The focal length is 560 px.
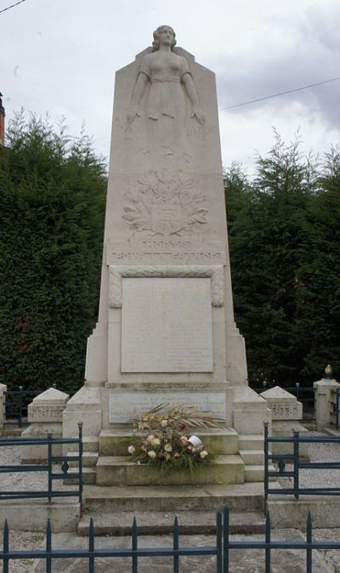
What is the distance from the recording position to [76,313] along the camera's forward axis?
10.5 m

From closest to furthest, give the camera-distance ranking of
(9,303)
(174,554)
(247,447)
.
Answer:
(174,554)
(247,447)
(9,303)

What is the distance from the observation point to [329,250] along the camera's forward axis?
34.2 ft

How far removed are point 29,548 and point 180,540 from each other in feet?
4.13

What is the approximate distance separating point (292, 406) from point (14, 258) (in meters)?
5.61

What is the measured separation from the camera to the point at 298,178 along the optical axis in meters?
12.2

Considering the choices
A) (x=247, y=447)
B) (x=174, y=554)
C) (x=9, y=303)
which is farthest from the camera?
(x=9, y=303)

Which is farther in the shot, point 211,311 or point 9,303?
point 9,303

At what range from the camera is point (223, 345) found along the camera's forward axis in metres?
6.68

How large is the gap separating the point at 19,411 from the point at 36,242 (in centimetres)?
300

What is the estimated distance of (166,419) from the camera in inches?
230

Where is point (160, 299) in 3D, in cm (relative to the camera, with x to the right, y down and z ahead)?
(-12, 16, 668)

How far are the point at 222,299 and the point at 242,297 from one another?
514 centimetres

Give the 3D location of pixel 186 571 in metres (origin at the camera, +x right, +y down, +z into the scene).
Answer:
(0.12, 2.10, 4.16)

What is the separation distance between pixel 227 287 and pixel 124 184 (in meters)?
1.80

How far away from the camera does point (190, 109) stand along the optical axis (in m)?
7.09

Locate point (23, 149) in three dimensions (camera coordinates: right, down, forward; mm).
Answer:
(-2728, -2554, 10492)

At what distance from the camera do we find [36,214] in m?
10.2

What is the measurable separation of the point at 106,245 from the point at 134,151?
122cm

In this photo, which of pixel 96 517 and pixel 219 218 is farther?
pixel 219 218

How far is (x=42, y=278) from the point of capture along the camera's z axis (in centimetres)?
1027

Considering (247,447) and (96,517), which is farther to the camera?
(247,447)

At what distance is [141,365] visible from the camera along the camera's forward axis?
258 inches
